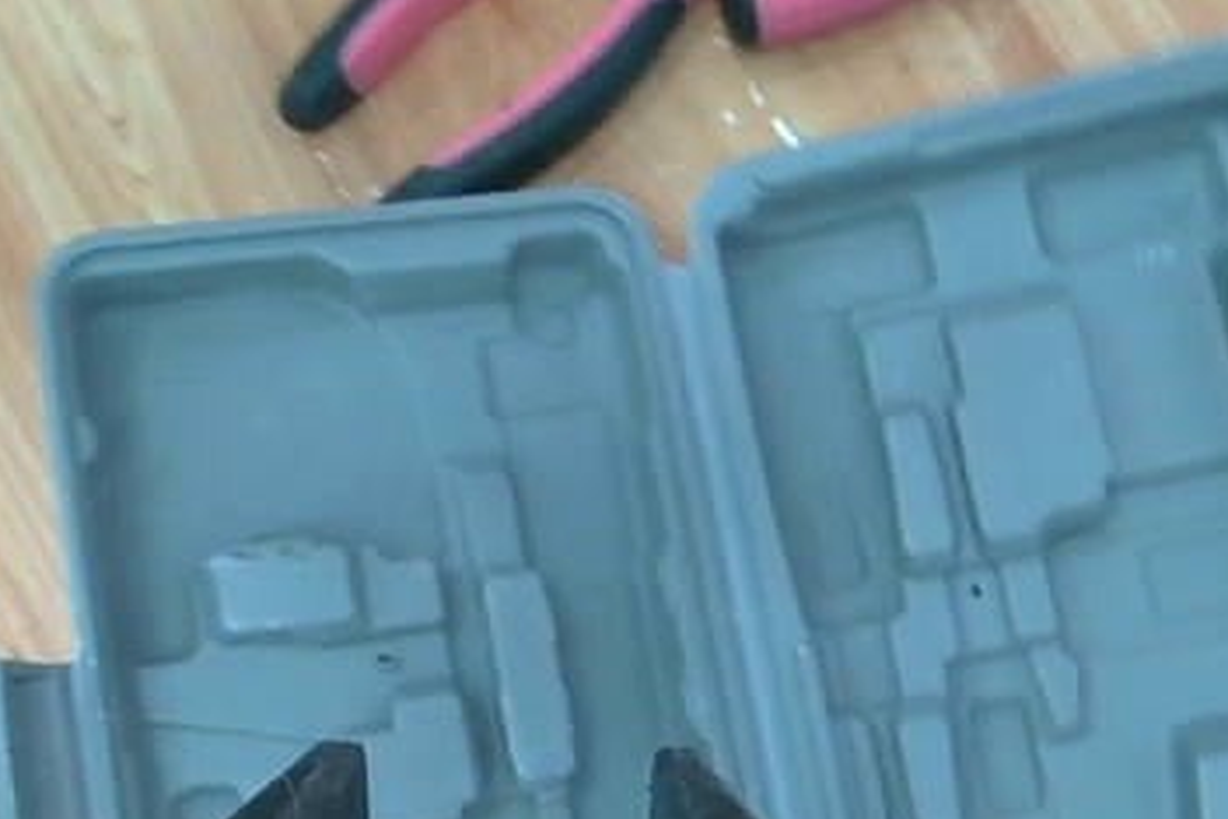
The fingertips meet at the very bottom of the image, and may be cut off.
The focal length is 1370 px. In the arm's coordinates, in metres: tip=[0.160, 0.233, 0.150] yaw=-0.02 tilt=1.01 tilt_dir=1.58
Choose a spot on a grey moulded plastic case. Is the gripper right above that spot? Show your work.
Grey moulded plastic case: pixel (981, 505)
Where the gripper would land: (561, 791)
Offset right in the image ≈ 0.086 m
Offset up in the image ≈ 0.057 m
Image right, in the arm's axes = (cos(yaw), sin(yaw)) = (cos(-0.02), sin(-0.02)) = (1.000, -0.020)
Image up, in the arm's axes = (-sin(yaw), cos(yaw)) = (0.020, 1.000)
Move = offset right × image right + offset up × image up = 0.086 × (1.000, -0.020) + 0.057 × (0.020, 1.000) = (0.087, 0.055) m
New position = tip + move = (0.160, 0.233) + (0.087, 0.055) = (0.247, 0.288) m
Length of the move = √(0.087² + 0.055²) = 0.103 m
Lined up (within 0.02 m)? 0.103 ≥ 0.02, so no
